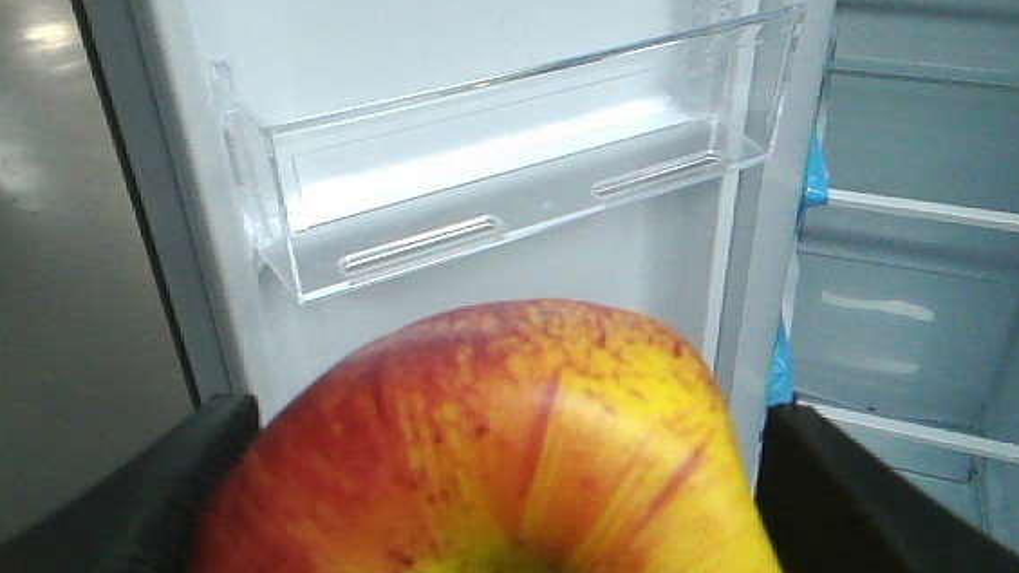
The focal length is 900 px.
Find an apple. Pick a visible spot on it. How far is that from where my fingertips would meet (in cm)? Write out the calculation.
Where the fingertips would meet: at (521, 459), depth ≈ 12.0 cm
Apple: at (501, 508), depth ≈ 8.6 cm
Forward = object depth - fingertip depth = 8.6 - 12.0 = -3.4 cm
Right of the fingertips ≈ -0.2 cm
Down from the fingertips ≈ -0.4 cm
Total distance = √(forward² + right² + down²) = √((-3.4)² + (-0.2)² + (-0.4)²) = 3.4 cm
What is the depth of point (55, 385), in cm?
159.0
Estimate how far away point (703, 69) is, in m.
0.497
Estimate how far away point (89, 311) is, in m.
1.736
